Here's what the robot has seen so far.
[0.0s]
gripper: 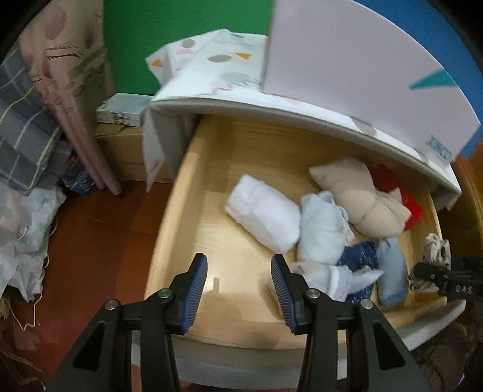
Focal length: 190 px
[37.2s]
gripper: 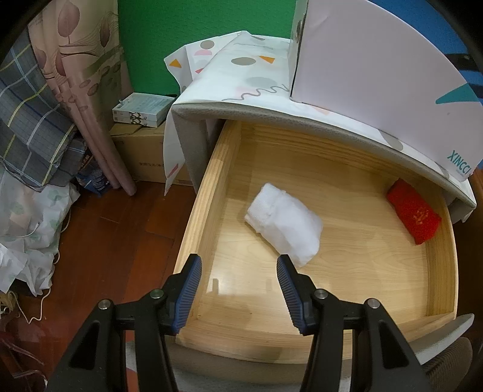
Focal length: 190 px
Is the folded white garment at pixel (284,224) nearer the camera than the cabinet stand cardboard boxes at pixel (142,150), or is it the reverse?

the folded white garment

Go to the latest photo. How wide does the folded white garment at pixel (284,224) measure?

5.8cm

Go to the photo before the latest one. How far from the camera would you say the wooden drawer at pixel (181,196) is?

16.6cm

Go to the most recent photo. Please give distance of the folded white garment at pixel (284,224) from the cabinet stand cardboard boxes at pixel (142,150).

48.4cm

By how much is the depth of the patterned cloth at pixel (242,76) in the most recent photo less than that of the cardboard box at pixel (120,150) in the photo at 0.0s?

31.0cm

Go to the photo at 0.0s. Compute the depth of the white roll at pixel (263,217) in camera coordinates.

19.8cm

